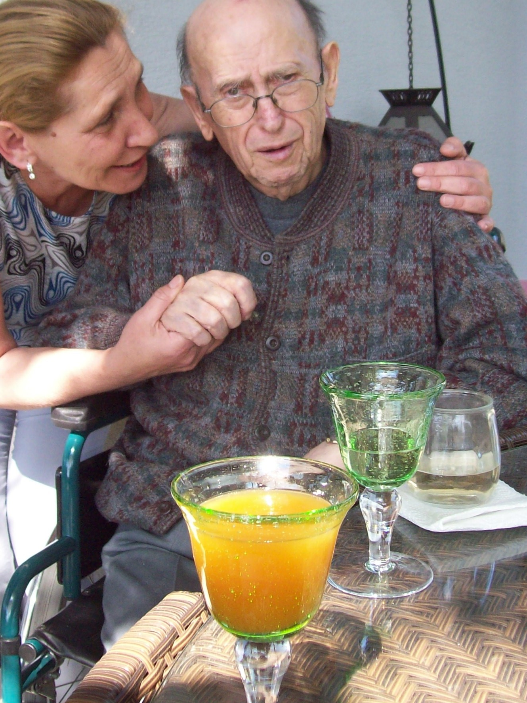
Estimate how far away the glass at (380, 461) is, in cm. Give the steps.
Edges: (382, 362), (382, 597)
Actual span ≈ 18.6 cm
Apparent span = 597 - 362 = 235 px
Focal length ≈ 1070 px
Depth = focal length * actual span / apparent span = 1070 * 18.6 / 235 = 84.7 cm
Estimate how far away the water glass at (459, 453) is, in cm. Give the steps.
Edges: (454, 389), (454, 503)
Actual span ≈ 10.6 cm
Apparent span = 503 - 389 = 114 px
Depth = focal length * actual span / apparent span = 1070 * 10.6 / 114 = 99.5 cm
